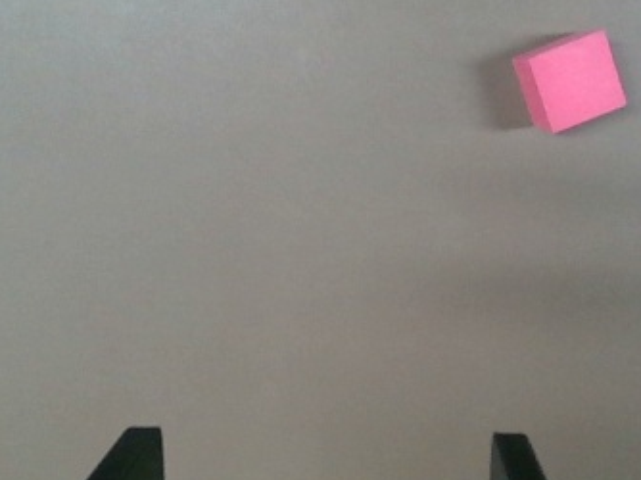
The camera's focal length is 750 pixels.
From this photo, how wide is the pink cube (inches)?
3 inches
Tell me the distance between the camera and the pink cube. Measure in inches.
22 inches
